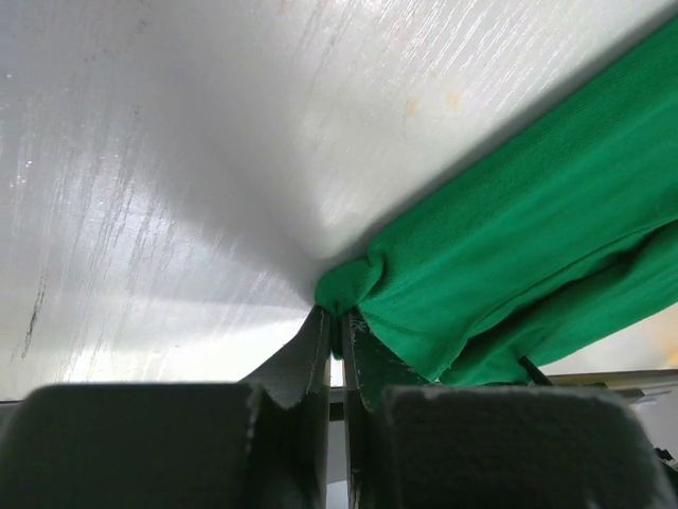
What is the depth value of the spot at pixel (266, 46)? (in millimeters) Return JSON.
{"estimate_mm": 75}

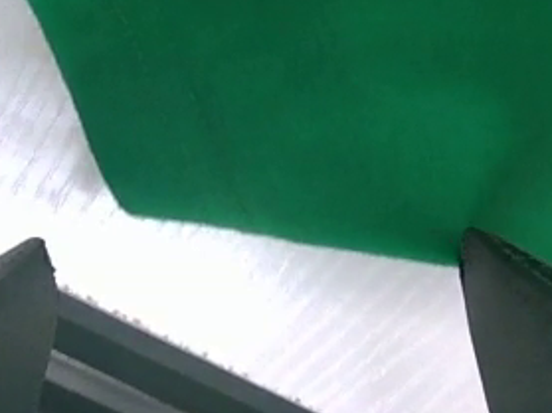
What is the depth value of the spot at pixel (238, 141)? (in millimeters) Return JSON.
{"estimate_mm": 148}

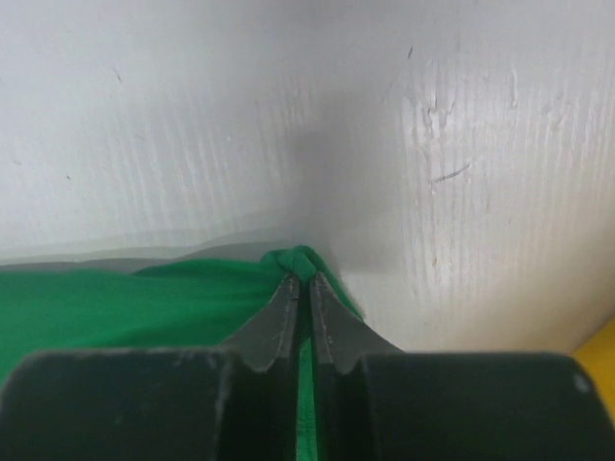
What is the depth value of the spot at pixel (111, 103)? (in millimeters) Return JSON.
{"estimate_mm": 155}

